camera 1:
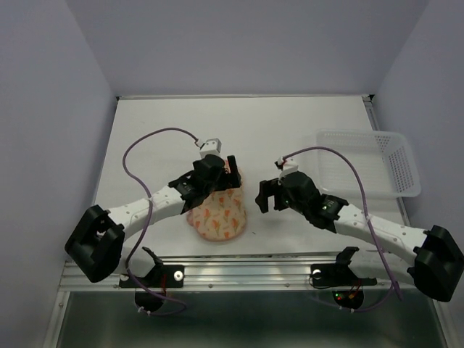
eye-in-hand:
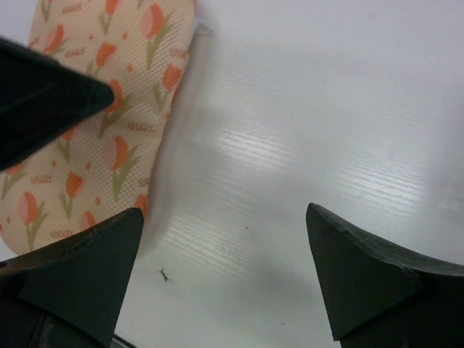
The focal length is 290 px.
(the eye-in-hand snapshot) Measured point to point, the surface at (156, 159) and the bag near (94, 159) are 6 centimetres apart.
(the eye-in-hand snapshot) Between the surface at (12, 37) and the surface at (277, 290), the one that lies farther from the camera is the surface at (12, 37).
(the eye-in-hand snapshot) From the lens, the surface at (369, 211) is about 23 centimetres away.
